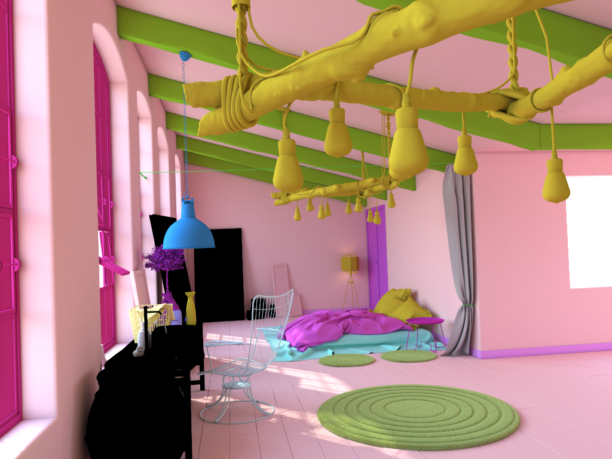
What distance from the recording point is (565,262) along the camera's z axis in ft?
25.2

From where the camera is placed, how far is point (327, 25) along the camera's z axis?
15.3ft

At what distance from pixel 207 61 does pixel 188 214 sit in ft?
5.27

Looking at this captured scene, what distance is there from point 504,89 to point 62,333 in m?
2.83

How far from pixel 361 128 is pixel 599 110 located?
3149 millimetres

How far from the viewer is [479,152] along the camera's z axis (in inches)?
297

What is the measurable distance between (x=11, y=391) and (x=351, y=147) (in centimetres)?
246

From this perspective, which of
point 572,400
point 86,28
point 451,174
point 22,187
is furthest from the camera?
point 451,174

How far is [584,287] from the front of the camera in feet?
25.4

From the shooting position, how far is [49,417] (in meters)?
3.12

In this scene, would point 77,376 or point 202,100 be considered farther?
point 77,376

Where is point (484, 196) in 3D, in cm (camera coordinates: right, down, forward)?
(255, -56, 755)

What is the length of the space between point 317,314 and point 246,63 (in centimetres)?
832

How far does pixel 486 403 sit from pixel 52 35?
4823mm

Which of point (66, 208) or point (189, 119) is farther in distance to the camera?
point (189, 119)

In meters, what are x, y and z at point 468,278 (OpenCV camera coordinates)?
(2.34, 0.61, 7.61)

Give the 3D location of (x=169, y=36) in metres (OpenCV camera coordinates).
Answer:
(-1.37, -2.00, 5.32)

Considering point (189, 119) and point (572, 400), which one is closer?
point (572, 400)

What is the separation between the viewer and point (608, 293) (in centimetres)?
778

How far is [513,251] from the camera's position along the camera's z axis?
24.9ft

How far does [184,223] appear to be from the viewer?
5.21 meters

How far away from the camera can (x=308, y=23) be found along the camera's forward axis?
4.72 metres

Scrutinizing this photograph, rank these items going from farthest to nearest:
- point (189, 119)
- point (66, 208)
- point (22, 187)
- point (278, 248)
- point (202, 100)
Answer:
point (278, 248)
point (189, 119)
point (66, 208)
point (22, 187)
point (202, 100)
